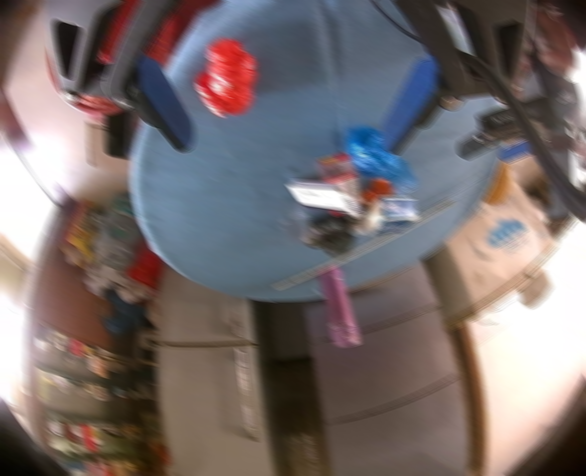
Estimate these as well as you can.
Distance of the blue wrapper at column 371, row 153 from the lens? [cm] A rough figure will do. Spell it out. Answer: twenty-seven centimetres
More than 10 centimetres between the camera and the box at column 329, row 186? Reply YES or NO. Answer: YES
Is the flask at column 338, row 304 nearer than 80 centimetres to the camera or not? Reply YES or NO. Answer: YES
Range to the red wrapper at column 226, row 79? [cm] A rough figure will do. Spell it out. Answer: eighteen centimetres
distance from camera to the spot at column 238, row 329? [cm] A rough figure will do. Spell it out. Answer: eighty-six centimetres
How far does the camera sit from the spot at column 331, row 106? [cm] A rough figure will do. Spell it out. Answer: twenty-six centimetres
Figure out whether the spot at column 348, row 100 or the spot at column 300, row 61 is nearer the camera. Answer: the spot at column 300, row 61
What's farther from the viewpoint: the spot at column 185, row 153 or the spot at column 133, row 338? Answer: the spot at column 133, row 338
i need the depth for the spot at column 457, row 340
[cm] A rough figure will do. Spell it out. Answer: one hundred sixteen centimetres
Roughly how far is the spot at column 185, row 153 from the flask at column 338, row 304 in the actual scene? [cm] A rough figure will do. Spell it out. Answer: fifty centimetres
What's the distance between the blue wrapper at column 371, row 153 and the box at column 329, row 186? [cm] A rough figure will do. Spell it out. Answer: seven centimetres
